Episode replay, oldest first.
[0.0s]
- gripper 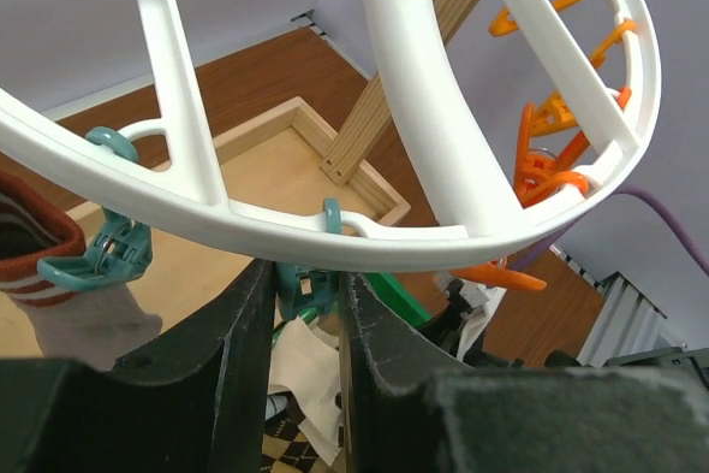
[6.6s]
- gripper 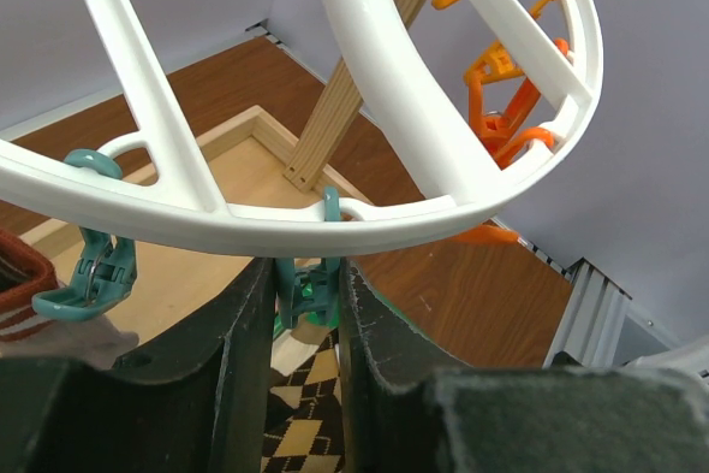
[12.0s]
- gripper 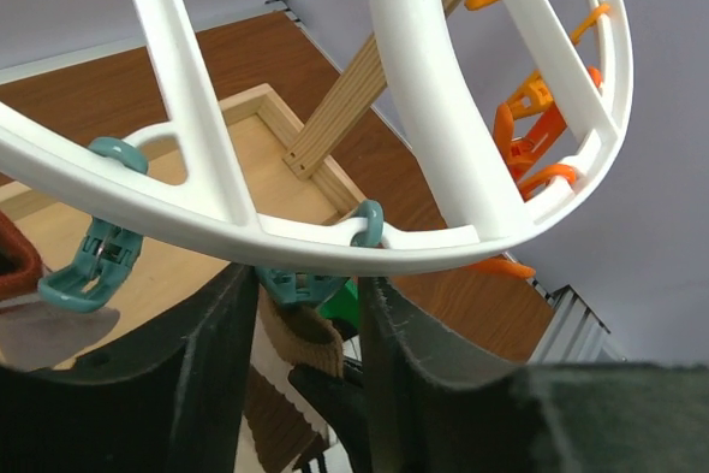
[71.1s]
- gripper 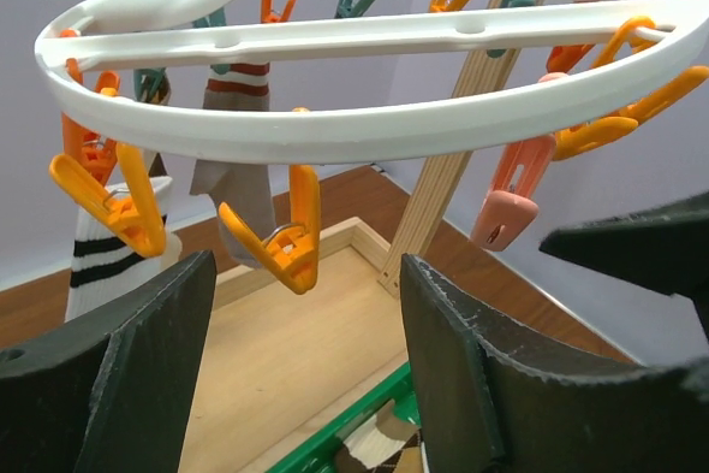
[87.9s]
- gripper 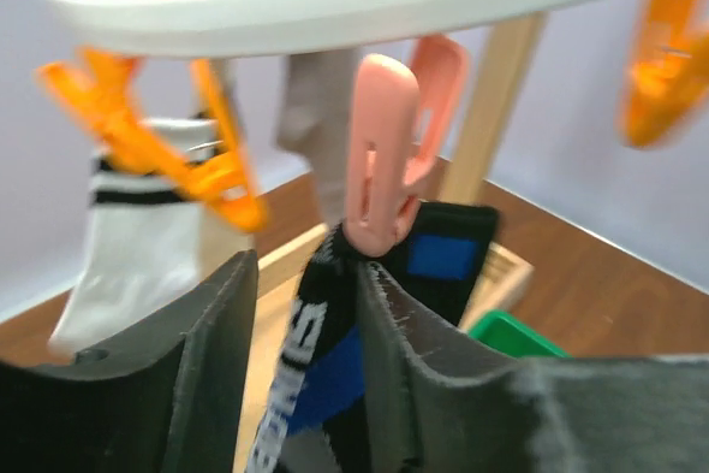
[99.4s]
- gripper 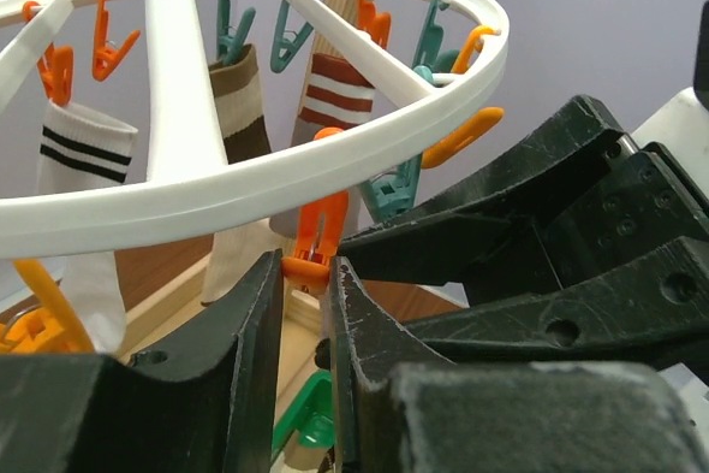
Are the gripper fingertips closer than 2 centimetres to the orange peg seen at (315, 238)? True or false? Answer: True.
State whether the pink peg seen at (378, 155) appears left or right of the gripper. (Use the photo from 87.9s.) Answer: Right.
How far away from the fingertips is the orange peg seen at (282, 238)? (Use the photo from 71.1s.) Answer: 2.2 centimetres.
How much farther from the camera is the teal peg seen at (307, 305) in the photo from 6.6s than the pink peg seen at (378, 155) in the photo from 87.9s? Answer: 2.7 centimetres.
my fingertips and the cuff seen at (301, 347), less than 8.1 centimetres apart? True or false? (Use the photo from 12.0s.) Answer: True.
